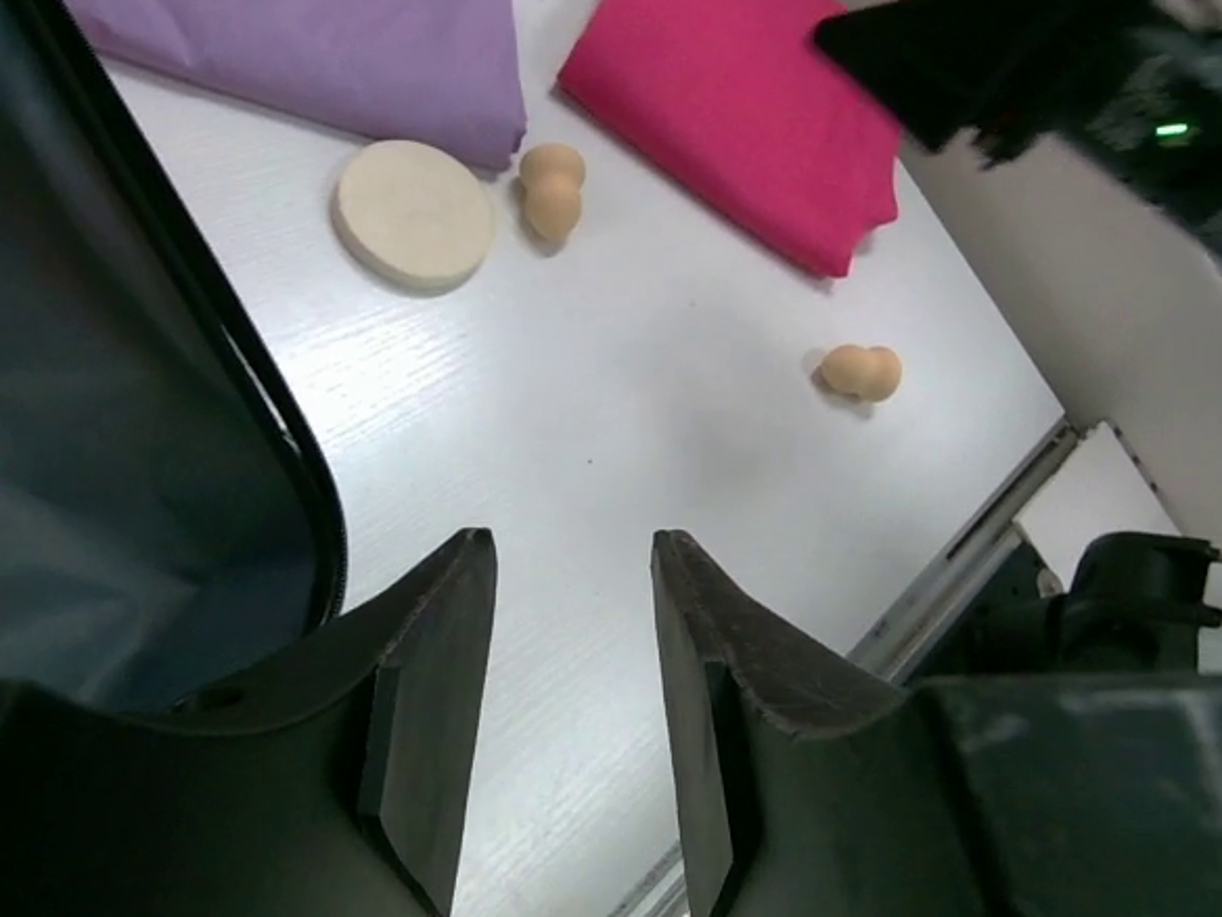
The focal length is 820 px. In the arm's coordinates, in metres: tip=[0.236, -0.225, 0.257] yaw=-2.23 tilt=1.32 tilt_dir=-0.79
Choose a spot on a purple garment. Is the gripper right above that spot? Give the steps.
Purple garment: pixel (379, 38)
Going straight down, the gripper lands at: (324, 691)
Gap right in the image ≈ -0.020 m (as if seen from straight overhead; perspective puts the point's pixel right of the landing spot)
Gap up in the image ≈ 0.348 m
Image right, in the arm's axes = (cos(yaw), sin(yaw)) = (cos(-2.23), sin(-2.23)) = (-0.612, -0.790)
Image up, in the arm's axes = (-sin(yaw), cos(yaw)) = (0.790, -0.612)
Move = gap right · image right + gap up · image up = -0.020 · (-0.612, -0.790) + 0.348 · (0.790, -0.612) = (0.287, -0.197) m
Goal = tip + move = (0.236, -0.225) + (0.287, -0.197) = (0.523, -0.422) m
Length of the move = √(0.287² + (-0.197)²) = 0.348 m
Lined up (within 0.02 m)? 0.348 ≥ 0.02, so no
